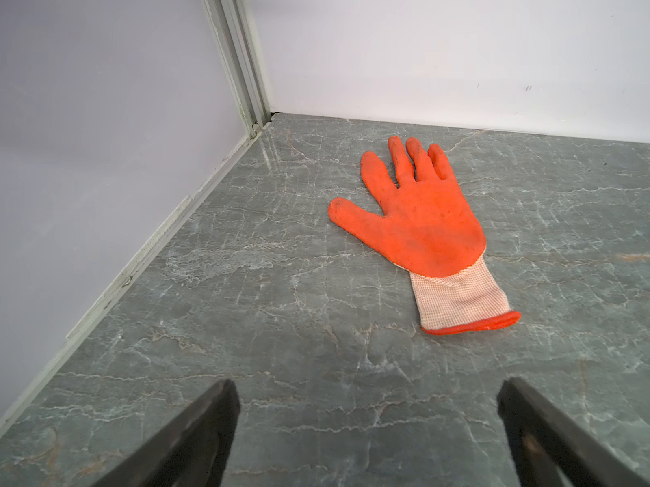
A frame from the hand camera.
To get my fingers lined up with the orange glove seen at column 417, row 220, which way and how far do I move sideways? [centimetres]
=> right: 5.1 centimetres
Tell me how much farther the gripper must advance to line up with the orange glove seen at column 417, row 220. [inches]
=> ~6.9 inches
